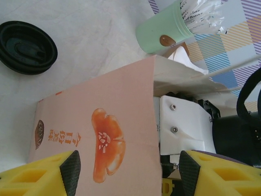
> What is the distance that the fingertips are from the loose black lid at (26,46)? Use a full sentence.
The loose black lid at (26,46) sits 0.283 metres from the gripper's fingertips.
